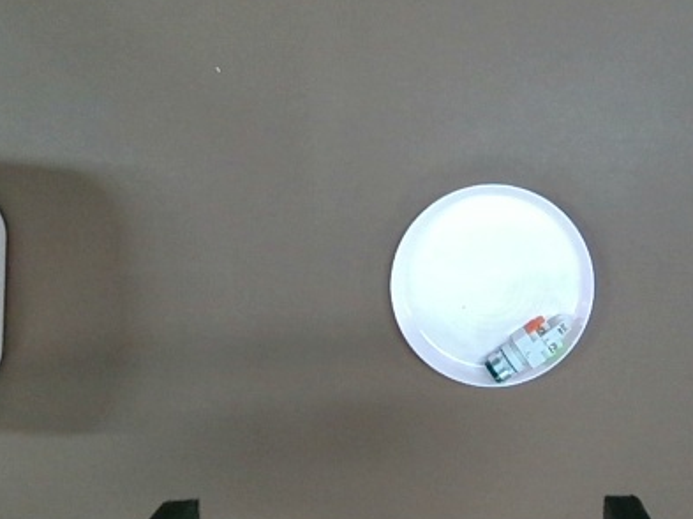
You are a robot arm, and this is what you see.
Estimate the camera's range to the white plate. Use a full sentence. The range from the camera to the white plate is 63.3 cm.
Is the white plate small enough across to fit a 40 cm opening? Write 1 for yes and 0 for no. 1
